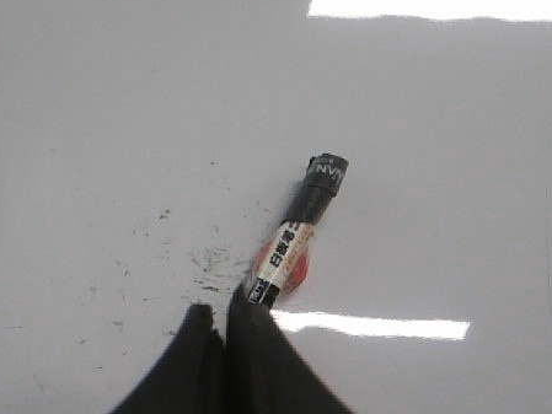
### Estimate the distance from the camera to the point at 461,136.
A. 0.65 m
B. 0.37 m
B

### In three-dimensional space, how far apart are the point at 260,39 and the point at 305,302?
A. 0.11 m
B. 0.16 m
B

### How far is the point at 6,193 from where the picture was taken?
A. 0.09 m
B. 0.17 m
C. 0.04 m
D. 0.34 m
D

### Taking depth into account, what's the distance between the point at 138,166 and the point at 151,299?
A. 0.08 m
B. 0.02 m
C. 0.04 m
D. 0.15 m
A

